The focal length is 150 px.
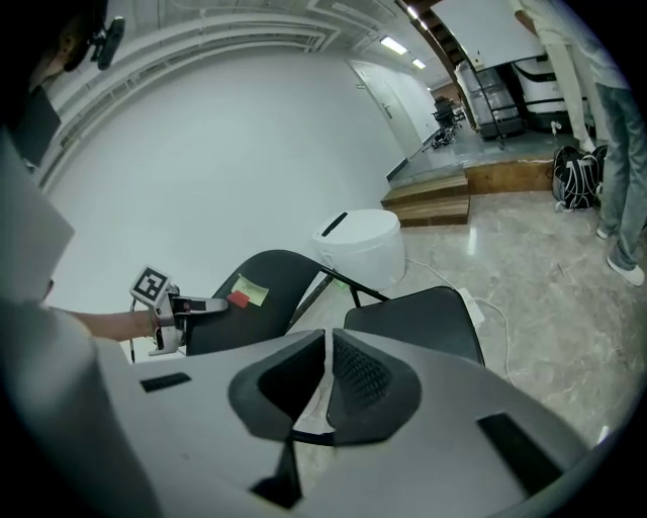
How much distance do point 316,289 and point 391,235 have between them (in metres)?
0.899

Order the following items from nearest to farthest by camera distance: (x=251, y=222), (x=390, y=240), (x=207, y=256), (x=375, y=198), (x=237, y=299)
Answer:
1. (x=237, y=299)
2. (x=390, y=240)
3. (x=207, y=256)
4. (x=251, y=222)
5. (x=375, y=198)

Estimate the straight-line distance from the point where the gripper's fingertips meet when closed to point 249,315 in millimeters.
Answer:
266

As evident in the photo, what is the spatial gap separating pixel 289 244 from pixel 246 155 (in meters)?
0.823

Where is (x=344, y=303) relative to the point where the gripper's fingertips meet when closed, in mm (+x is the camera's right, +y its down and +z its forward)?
(171, 337, 1084)

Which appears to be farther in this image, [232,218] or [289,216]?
[289,216]

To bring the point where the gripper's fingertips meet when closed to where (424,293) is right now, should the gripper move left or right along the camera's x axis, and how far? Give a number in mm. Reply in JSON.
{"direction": "right", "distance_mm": 325}

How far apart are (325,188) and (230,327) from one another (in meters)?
1.421

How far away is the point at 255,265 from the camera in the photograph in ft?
1.250

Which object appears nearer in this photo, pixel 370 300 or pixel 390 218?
pixel 390 218

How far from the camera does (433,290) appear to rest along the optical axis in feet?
1.358

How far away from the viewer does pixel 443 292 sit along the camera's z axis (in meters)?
0.384

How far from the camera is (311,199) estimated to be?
4.476 feet

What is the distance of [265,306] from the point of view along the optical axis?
331 mm

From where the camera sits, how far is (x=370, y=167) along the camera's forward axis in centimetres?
177.0

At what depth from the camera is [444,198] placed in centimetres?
124.0

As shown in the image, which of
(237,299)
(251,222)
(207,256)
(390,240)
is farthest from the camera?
(251,222)

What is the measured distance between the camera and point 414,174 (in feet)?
5.552

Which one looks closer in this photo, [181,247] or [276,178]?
[181,247]

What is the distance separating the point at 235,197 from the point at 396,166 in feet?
7.604

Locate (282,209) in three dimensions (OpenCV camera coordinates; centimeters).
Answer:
(-34.3, -37.1, 122.6)

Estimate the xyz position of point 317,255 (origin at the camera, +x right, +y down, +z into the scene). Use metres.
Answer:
(-0.054, 0.009, 1.425)

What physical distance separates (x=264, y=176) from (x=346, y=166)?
0.920 m

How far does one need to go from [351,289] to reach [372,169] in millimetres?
1834

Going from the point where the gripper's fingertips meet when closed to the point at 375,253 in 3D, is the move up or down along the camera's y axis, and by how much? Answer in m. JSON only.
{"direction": "up", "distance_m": 0.059}

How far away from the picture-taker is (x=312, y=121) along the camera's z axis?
1312 mm

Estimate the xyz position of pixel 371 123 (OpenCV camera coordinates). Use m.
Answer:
(0.699, -1.910, 1.789)
